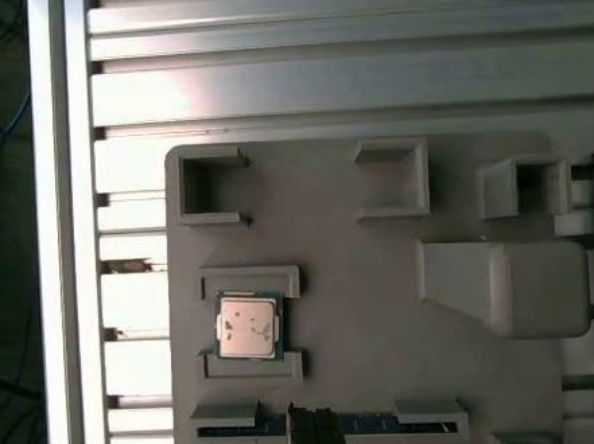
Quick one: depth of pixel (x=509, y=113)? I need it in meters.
0.310 meters from the camera.

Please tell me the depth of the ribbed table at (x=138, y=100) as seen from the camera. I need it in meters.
0.313 meters, roughly.

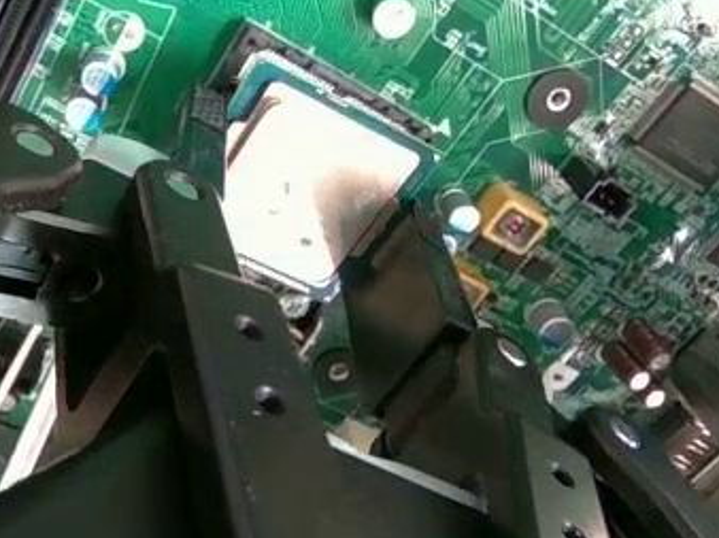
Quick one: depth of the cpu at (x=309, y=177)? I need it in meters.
0.149 meters from the camera.

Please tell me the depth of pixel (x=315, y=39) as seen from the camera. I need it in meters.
0.151 meters, roughly.

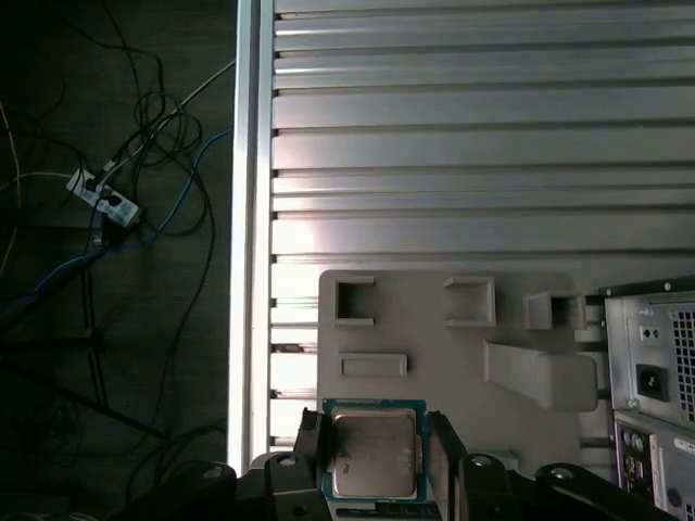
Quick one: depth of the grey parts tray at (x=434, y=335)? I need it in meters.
0.366 meters from the camera.

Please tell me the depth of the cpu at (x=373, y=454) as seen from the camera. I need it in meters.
0.150 meters, roughly.

